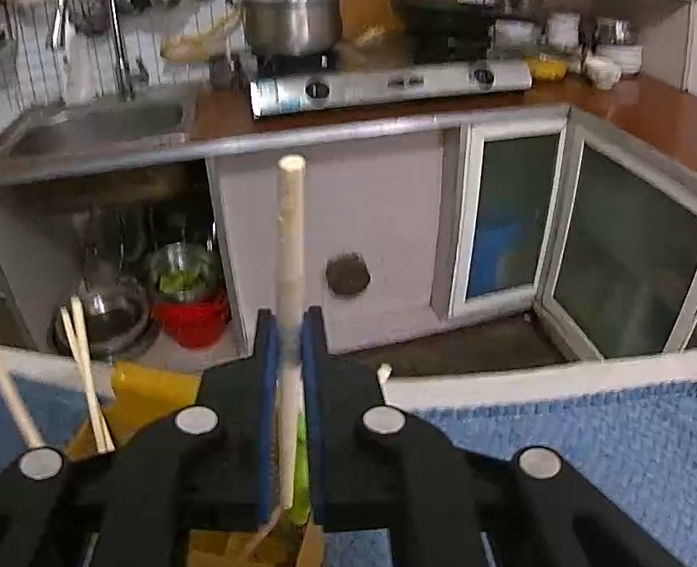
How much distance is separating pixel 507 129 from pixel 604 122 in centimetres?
24.4

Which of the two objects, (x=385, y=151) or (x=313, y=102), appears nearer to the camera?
(x=313, y=102)

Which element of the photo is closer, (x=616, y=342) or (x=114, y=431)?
(x=114, y=431)

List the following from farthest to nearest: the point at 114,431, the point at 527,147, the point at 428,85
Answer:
1. the point at 527,147
2. the point at 428,85
3. the point at 114,431

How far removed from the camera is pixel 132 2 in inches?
44.21

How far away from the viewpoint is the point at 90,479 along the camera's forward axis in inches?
2.83

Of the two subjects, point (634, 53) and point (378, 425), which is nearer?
point (378, 425)

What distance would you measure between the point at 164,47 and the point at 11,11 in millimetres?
527

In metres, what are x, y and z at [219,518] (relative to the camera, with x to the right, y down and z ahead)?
(-0.019, 0.038, 0.072)

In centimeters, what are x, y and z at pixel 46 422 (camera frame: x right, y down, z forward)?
(-28.2, 14.7, 41.4)

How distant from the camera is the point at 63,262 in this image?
1415 mm

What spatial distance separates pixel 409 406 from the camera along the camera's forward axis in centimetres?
45.7

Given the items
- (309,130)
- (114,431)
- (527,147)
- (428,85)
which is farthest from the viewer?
(527,147)

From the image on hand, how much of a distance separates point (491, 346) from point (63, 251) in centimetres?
136.7

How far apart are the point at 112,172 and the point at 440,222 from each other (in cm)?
83.5

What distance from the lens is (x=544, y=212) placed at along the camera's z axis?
1.332 meters

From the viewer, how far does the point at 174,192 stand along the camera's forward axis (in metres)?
1.126

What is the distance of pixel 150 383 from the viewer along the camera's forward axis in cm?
26.8

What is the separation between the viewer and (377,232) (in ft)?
4.233

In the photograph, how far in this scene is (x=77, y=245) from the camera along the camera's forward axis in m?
1.561

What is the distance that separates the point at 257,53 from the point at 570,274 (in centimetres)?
102.7

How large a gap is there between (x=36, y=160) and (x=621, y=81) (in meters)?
1.645

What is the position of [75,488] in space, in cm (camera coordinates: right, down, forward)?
(-4.2, 3.5, 6.9)
